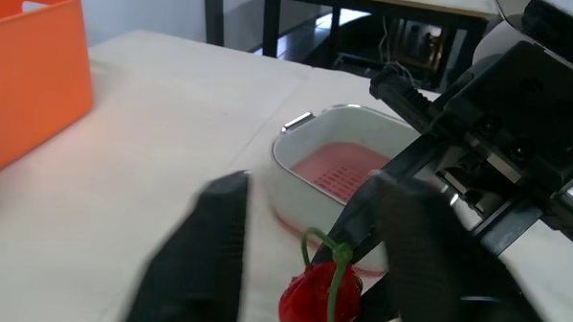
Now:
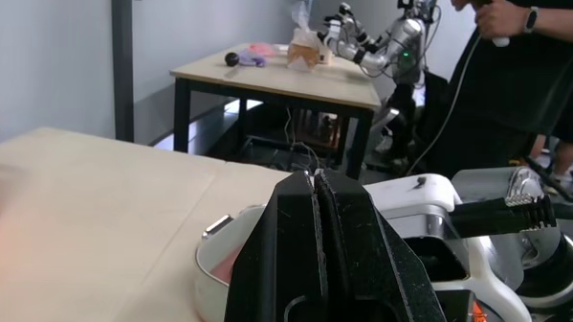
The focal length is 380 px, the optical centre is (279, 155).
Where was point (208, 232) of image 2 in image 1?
[286, 127]
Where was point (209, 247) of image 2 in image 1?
[287, 143]
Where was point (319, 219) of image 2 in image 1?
on the gripper
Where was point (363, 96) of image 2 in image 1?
[477, 3]
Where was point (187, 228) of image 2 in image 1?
[269, 130]
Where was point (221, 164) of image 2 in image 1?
[308, 69]
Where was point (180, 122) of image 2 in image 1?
[269, 33]
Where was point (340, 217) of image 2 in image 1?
on the gripper
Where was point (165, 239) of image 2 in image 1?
[246, 138]
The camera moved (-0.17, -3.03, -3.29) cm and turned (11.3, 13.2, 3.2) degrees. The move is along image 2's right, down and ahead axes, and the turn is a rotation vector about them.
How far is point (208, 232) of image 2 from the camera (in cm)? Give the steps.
In image 1: (286, 127)
Lens distortion: small
Corrected for the turn = (286, 127) rotated by (-11.3, -13.2, -3.2) degrees = (197, 205)
Disparity in y = 205 - 232 = -27 px
Pixels from centre = 205 - 155 = 50 px
Depth = (focal length * move down - pixels from centre * move ahead) / disparity = (380 * (-3.03) - 50 * (-3.29)) / (-27) = (-1151.4 - (-164.5)) / (-27) = -986.9 / (-27) = 36.6 cm
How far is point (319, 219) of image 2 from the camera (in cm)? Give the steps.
In image 1: it moves with the camera, so can't triangulate
Estimated depth ~ 7.3 cm
